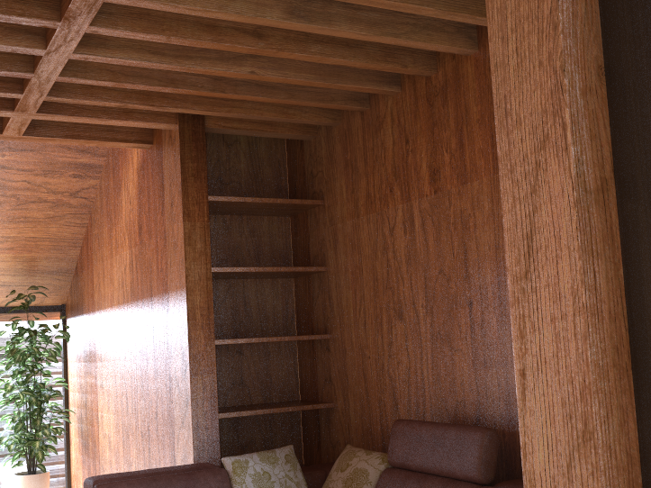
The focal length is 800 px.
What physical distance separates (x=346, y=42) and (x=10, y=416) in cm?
414

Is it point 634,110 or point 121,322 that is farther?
point 121,322

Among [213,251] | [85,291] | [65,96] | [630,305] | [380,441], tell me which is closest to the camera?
[630,305]

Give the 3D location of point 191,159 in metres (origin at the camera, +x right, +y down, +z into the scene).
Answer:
(-0.70, -0.44, 4.17)

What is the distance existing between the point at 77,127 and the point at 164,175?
0.54 metres

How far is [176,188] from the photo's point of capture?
13.7 ft

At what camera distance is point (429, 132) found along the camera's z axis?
369 centimetres

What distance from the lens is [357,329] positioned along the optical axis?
4.20 meters

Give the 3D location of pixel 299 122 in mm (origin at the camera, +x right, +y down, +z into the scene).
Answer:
(-142, -647, 4301)

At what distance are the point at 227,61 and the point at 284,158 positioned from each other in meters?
1.52

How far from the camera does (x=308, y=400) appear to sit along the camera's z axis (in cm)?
466

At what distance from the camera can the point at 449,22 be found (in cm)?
335

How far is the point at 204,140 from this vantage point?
422 cm

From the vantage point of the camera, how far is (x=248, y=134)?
446 centimetres

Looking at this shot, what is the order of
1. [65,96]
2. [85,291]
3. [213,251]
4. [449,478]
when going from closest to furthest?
[449,478]
[65,96]
[213,251]
[85,291]

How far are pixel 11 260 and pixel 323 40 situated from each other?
3.68m

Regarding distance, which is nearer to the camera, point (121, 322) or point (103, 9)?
point (103, 9)

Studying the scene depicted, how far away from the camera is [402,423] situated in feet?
11.4

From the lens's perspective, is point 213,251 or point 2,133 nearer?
point 2,133

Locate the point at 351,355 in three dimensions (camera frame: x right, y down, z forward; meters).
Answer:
(0.14, 0.59, 4.25)

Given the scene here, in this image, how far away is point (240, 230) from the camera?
15.5ft

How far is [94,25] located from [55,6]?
147 millimetres

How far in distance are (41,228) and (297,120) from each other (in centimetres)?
255
